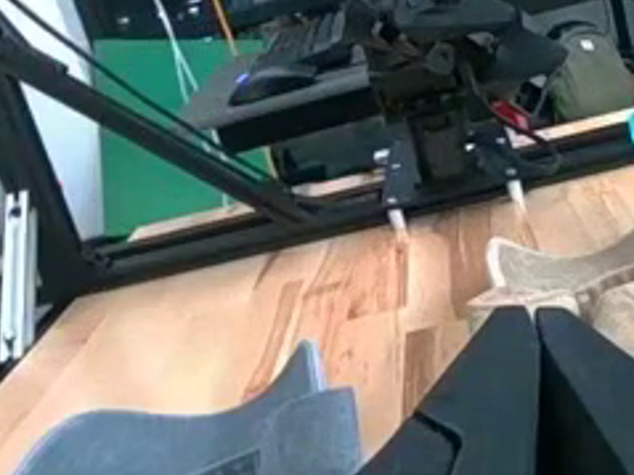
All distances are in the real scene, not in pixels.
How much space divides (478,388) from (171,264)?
775 mm

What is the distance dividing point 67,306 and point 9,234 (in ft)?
0.281

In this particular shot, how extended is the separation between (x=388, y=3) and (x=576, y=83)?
293.7 centimetres

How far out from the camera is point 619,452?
0.219 ft

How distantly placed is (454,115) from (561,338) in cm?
67.5

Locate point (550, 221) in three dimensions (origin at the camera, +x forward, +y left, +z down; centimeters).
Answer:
(67.9, -19.0, -1.3)

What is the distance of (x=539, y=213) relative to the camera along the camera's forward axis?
0.705 meters

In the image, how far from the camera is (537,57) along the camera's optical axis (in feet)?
1.811

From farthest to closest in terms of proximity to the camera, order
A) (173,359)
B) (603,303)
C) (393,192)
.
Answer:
(393,192), (173,359), (603,303)

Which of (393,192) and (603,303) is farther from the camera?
(393,192)

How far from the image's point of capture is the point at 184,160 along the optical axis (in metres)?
0.804

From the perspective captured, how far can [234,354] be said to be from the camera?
630 millimetres

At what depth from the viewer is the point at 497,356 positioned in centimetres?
8.7

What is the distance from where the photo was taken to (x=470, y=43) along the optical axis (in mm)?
578

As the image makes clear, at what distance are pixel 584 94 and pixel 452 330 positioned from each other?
9.720ft

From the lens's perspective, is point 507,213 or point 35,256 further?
point 35,256

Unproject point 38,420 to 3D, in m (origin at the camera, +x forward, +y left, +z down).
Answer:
(0.628, 0.183, 0.123)

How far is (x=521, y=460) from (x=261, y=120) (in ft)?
3.781

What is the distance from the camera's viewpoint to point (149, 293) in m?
0.816

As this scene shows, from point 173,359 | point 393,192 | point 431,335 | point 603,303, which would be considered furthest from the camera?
point 393,192

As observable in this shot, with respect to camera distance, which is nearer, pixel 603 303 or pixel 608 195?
pixel 603 303

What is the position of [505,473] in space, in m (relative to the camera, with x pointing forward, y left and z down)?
(0.064, -0.014, 0.018)

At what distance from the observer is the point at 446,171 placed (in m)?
0.768
